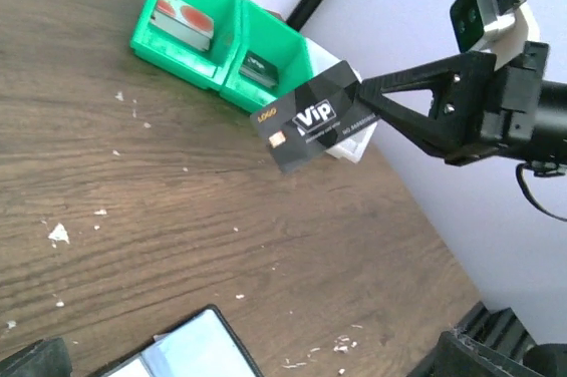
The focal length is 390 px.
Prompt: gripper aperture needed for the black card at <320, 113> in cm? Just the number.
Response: 5.1

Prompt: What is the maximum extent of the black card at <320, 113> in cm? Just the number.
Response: 7.5

